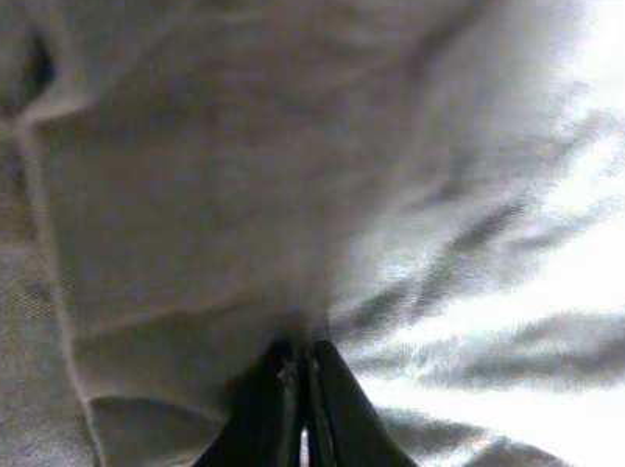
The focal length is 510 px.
Moving straight along its axis, the tool tip reaches the level of the grey cloth @ (200, 133) after 0.2 inches.
Relative to where the gripper currently aims, the grey cloth @ (200, 133) lies 0.6 inches left and 1.8 inches up.
